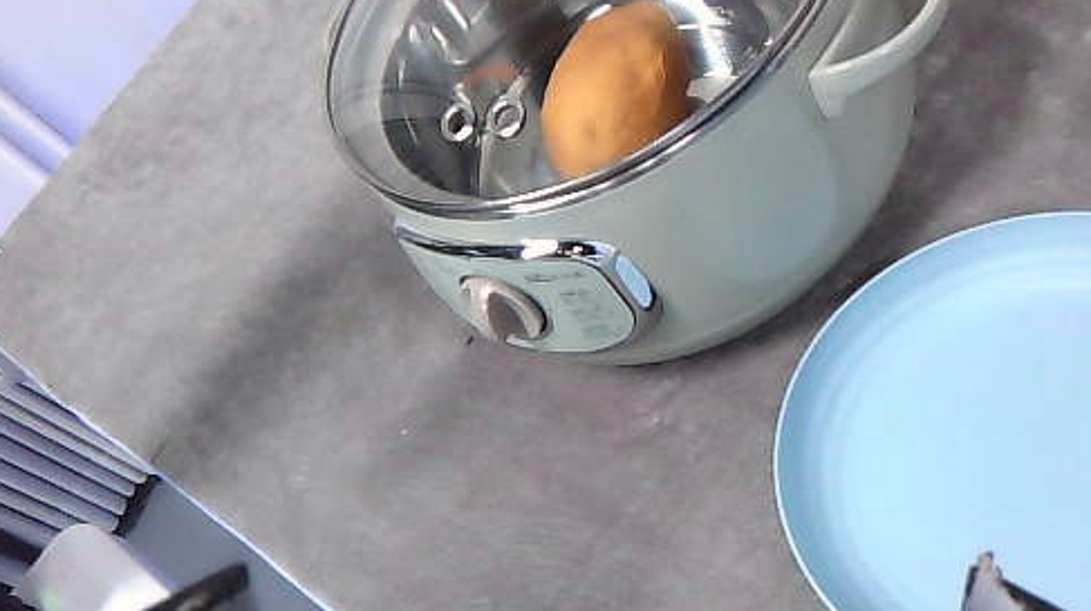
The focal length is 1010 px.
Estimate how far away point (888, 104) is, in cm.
41.1
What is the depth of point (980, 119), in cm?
47.5
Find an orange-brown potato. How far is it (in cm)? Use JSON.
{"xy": [614, 83], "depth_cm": 43.6}
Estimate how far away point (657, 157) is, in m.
0.364
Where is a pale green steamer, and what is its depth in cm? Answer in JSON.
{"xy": [731, 198], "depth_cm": 38.2}
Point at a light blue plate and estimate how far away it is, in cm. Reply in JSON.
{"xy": [1056, 435], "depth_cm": 38.7}
